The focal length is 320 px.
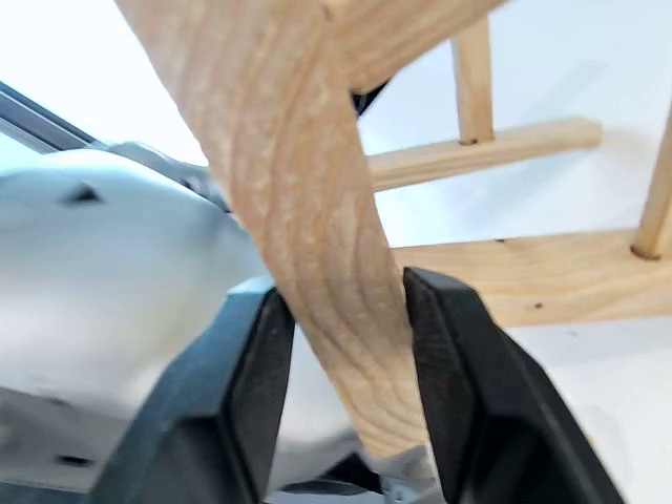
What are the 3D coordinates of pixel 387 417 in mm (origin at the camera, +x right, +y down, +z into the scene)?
(17, 53, 112)

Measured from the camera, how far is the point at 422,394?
0.077 metres

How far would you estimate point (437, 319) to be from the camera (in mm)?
68

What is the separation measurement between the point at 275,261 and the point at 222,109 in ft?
0.114

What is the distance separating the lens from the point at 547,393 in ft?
0.201

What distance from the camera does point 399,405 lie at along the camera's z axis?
0.108 m

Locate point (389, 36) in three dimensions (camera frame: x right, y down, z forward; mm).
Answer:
(11, -52, 72)

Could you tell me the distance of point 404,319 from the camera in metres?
0.090

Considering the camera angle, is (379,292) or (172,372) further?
(379,292)

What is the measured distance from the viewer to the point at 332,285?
8.2 centimetres

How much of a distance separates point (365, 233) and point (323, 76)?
0.113 ft

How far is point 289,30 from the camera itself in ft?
0.200

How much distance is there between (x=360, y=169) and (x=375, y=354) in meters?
0.054

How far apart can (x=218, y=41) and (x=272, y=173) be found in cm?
2.6

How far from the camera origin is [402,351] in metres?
0.095

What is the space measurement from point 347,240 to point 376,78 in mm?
40

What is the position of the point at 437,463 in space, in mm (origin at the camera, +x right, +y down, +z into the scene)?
(22, 45, 73)

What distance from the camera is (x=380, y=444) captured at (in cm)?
12.1

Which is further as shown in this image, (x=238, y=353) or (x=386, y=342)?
(x=386, y=342)

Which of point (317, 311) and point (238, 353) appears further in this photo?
point (317, 311)

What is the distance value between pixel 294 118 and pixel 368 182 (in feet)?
0.068
